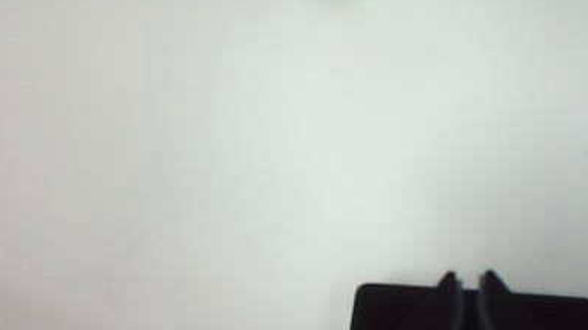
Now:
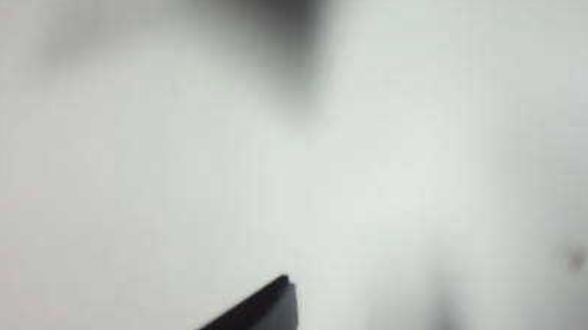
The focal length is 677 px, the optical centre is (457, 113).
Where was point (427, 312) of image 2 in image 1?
[456, 224]
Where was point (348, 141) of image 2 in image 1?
[375, 32]
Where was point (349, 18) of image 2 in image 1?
out of view
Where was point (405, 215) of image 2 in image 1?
[435, 117]
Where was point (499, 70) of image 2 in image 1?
out of view
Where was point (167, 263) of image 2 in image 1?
[149, 131]
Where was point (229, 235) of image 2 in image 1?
[226, 110]
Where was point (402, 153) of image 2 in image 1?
[436, 52]
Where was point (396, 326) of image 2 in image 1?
[418, 233]
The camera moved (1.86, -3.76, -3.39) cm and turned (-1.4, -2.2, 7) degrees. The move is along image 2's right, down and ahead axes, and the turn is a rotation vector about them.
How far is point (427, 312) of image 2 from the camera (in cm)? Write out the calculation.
Match in image 1: (456, 224)
Lens distortion: small
Corrected for the turn = (456, 224) rotated by (1.4, 2.2, -7) degrees = (494, 205)
Parallax in y = 205 - 312 = -107 px
Pixels from centre = 205 - 113 = 92 px
Depth = (focal length * move down - pixels from centre * move ahead) / parallax = (677 * (-3.76) - 92 * (-3.39)) / (-107) = (-2545.52 - (-311.88)) / (-107) = -2233.64 / (-107) = 20.9 cm
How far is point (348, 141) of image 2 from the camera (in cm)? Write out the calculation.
Match in image 1: (375, 32)
Lens distortion: small
Corrected for the turn = (375, 32) rotated by (1.4, 2.2, -7) degrees = (391, 25)
Parallax in y = 25 - 141 = -116 px
Pixels from centre = 25 - 113 = -88 px
Depth = (focal length * move down - pixels from centre * move ahead) / parallax = (677 * (-3.76) - (-88) * (-3.39)) / (-116) = (-2545.52 - 298.32) / (-116) = -2843.84 / (-116) = 24.5 cm
